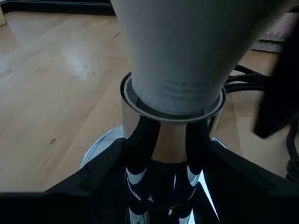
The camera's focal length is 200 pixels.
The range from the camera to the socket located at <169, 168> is 9 centimeters.
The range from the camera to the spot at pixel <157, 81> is 6 centimeters.
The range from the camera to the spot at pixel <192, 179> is 10 centimeters.
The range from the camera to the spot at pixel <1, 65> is 26 centimeters.
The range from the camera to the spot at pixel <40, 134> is 17 centimeters.
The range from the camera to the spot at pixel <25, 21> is 41 centimeters.
